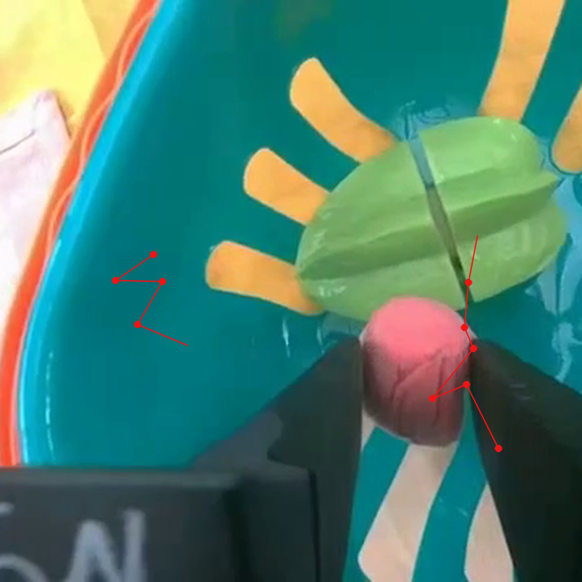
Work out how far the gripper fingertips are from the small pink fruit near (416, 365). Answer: 8mm.
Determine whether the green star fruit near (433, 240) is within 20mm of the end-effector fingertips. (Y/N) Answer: N.
